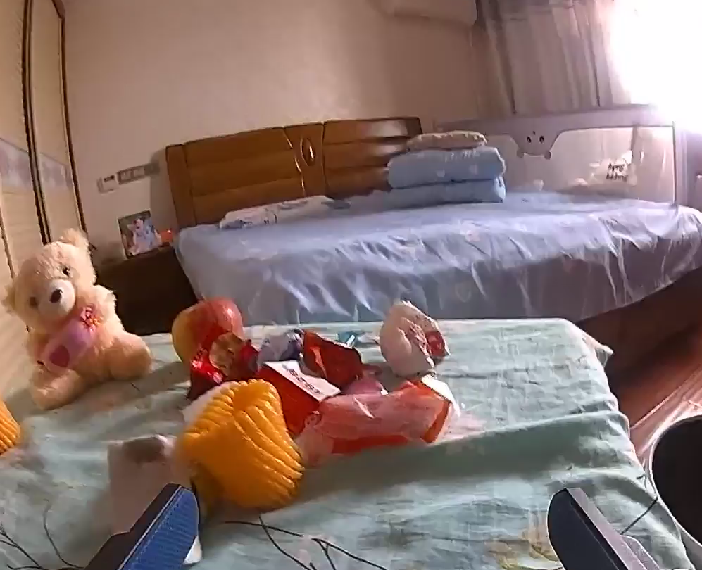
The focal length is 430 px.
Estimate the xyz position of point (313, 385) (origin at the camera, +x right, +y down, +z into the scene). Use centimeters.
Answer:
(-2.8, 7.4, 31.3)

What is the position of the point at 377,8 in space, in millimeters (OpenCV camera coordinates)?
(167, -2151, 2834)

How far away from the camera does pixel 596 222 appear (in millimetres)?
1021

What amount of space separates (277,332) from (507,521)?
43.0 cm

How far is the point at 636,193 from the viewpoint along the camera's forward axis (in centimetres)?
165.8

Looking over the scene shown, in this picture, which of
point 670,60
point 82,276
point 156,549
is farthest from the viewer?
point 670,60

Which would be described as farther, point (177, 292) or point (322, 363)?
point (177, 292)

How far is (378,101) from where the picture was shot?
295.1 centimetres

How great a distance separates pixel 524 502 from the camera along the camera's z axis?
0.223 meters

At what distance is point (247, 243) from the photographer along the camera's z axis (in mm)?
1279

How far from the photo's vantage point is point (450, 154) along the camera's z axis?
6.081 ft

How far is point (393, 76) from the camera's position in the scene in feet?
9.747

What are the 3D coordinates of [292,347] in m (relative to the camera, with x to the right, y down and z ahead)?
(-0.057, 0.060, 0.420)

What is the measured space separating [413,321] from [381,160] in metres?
2.697

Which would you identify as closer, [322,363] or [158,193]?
[322,363]

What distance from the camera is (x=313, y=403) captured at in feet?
0.964

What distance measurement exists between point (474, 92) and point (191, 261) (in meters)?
2.774

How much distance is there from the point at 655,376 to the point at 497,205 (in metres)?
0.918

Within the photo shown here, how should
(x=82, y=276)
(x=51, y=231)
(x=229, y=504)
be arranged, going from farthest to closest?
(x=51, y=231), (x=82, y=276), (x=229, y=504)

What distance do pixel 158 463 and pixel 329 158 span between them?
274.2cm

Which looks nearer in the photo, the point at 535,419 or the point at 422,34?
the point at 535,419

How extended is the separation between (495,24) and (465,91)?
2.170 ft

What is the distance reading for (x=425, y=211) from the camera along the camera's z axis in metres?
1.707
